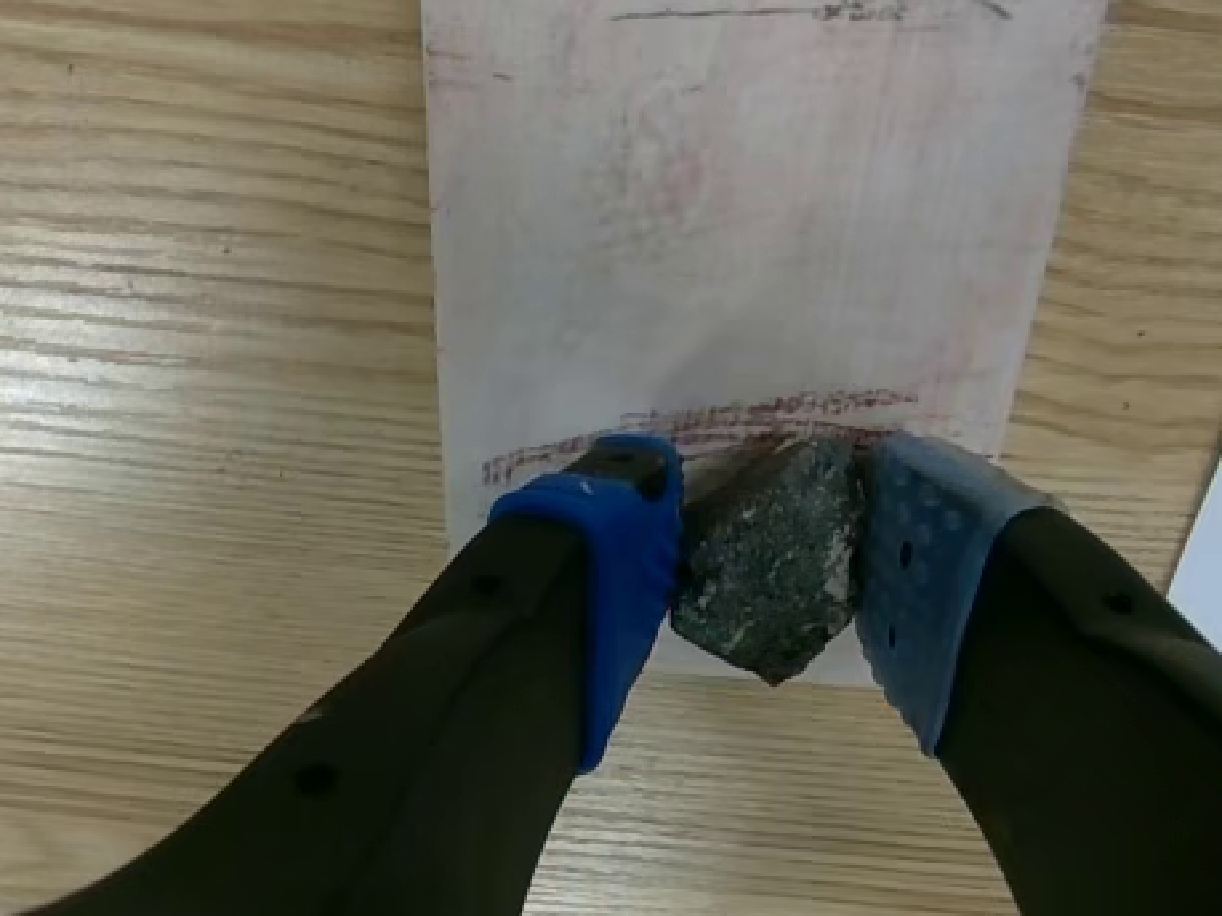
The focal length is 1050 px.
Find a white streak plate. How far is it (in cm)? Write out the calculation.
Pixel: (722, 209)
Edges: (429, 177), (1066, 177)
Apparent size = 1066 - 429 = 637 px
Physical size: about 6.1 cm
Distance = focal length * physical size / apparent size = 1050 * 6.1 / 637 = 10.1 cm
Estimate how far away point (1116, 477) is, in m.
0.127
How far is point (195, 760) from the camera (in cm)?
15.8
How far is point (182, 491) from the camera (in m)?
0.135
